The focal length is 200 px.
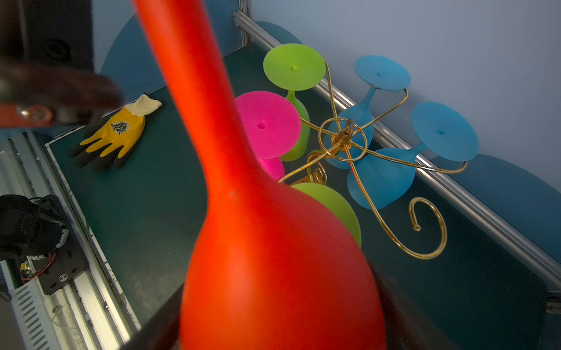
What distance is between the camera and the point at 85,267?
0.417 metres

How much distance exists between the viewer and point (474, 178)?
488 mm

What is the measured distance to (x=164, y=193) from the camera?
0.502 m

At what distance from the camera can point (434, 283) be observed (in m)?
0.465

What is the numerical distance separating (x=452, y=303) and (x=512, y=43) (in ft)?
1.643

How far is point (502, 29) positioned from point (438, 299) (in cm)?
51.4

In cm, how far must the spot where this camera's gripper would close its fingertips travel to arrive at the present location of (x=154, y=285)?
45.9

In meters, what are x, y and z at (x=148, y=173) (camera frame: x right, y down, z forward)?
(-0.354, 0.024, 0.523)

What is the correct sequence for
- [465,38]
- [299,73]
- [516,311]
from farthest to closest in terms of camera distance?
[516,311], [465,38], [299,73]

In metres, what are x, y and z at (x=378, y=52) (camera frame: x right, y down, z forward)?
(0.245, -0.262, 0.496)

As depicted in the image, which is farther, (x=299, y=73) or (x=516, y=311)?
(x=516, y=311)

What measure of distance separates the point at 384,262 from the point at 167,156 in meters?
0.624

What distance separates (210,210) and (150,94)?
747 millimetres

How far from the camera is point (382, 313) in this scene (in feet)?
0.230

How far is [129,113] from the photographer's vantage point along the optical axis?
0.573 meters

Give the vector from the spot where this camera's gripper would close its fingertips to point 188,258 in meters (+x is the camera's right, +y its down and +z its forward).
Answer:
(-0.210, 0.147, 0.347)

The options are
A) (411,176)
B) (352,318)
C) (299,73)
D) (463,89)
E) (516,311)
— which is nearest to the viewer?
(352,318)

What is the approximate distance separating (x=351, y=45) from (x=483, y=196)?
49.7cm

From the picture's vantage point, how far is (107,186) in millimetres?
500

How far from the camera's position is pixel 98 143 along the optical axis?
510 mm

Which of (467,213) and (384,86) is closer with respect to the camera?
(384,86)

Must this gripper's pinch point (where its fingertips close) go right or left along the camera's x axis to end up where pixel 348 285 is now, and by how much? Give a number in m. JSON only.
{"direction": "right", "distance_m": 0.021}

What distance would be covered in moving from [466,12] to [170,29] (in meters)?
0.517

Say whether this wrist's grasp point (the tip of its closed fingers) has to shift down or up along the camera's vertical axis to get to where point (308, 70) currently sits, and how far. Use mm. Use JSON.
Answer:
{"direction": "up", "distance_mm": 158}

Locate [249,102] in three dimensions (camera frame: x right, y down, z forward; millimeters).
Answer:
(-34, -60, 207)

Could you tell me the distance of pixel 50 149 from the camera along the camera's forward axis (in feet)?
1.742

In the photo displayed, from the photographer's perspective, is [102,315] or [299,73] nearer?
[299,73]
